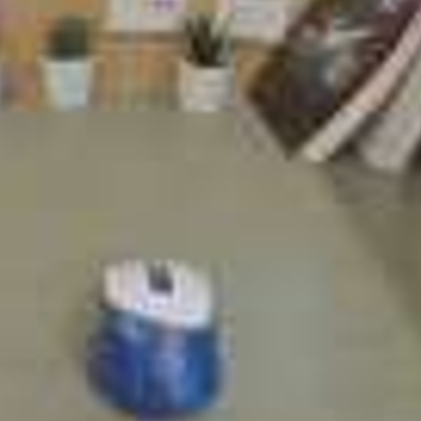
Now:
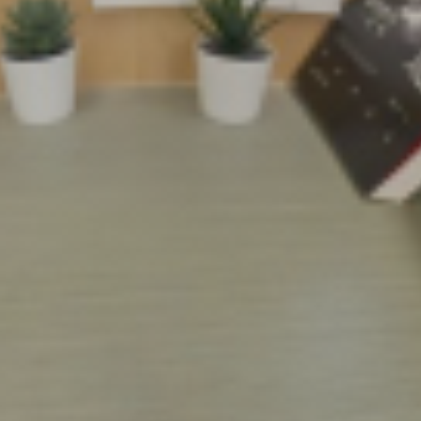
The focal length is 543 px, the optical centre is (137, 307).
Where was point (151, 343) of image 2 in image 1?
[147, 218]
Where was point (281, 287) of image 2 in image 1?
[231, 198]
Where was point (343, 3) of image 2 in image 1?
[286, 34]
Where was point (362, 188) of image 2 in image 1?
[290, 153]
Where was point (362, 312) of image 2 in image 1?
[284, 213]
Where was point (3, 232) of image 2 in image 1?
[45, 163]
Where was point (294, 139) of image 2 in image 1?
[244, 126]
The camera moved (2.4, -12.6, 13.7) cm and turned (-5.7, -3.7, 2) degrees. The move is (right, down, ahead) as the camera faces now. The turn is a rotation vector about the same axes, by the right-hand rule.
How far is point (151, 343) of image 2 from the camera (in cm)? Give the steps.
In image 1: (147, 218)
Lens distortion: small
With the camera's turn undone = (147, 218) rotated by (5.7, 3.7, -2) degrees = (179, 160)
Disparity in y = 160 - 343 = -183 px
Pixels from centre = 160 - 307 = -147 px
Depth = (focal length * move down - pixels from centre * move ahead) / disparity = (543 * (-12.6) - (-147) * 13.7) / (-183) = (-6841.8 - (-2013.9)) / (-183) = -4827.9 / (-183) = 26.4 cm
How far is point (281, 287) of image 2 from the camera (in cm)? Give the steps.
In image 1: (231, 198)
Lens distortion: small
With the camera's turn undone = (231, 198) rotated by (5.7, 3.7, -2) degrees = (266, 135)
Disparity in y = 135 - 287 = -152 px
Pixels from centre = 135 - 307 = -172 px
Depth = (focal length * move down - pixels from centre * move ahead) / disparity = (543 * (-12.6) - (-172) * 13.7) / (-152) = (-6841.8 - (-2356.4)) / (-152) = -4485.4 / (-152) = 29.5 cm
